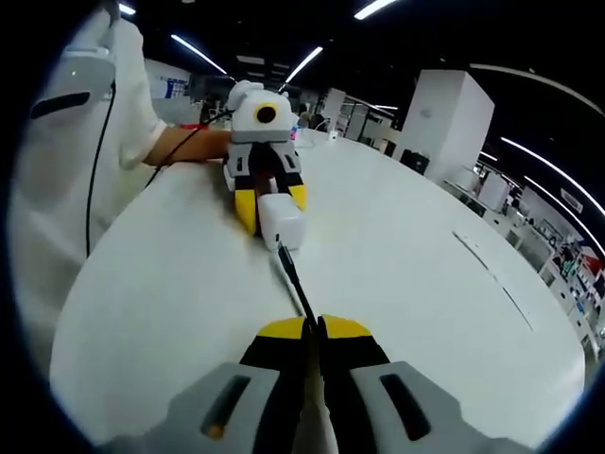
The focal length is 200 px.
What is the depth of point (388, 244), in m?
0.246
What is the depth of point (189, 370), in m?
0.072
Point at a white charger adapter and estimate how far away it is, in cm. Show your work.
Location: (280, 217)
Edges: (259, 222), (305, 219)
Span in pixels = sqrt((305 - 259)^2 + (222 - 219)^2) = 46 px
True span: about 4.1 cm
Depth = focal length * true span / span in pixels = 200 * 4.1 / 46 = 17.8 cm
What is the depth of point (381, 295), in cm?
16.5
